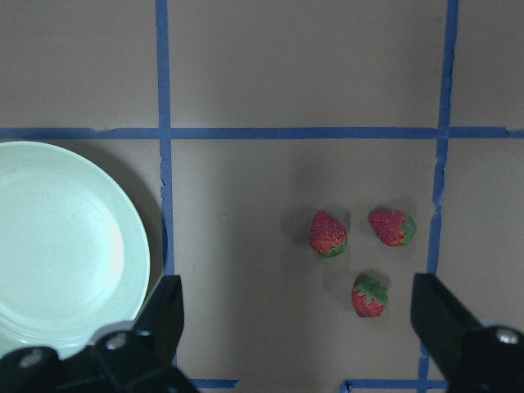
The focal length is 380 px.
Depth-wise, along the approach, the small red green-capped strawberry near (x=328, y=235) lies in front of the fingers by 15 centimetres.
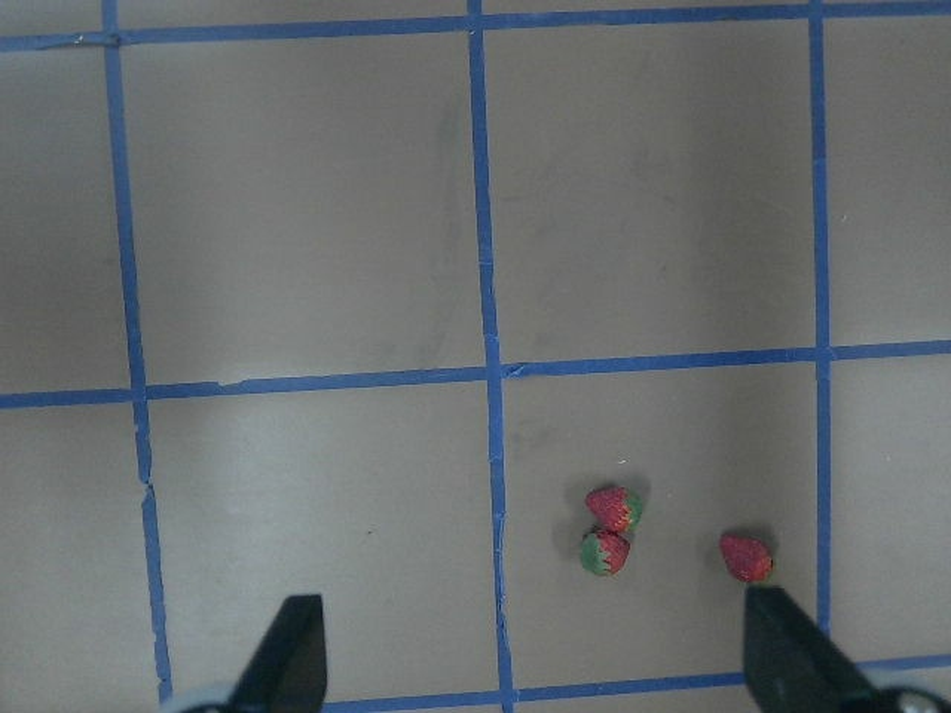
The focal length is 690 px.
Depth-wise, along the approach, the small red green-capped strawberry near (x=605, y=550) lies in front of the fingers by 30 centimetres.
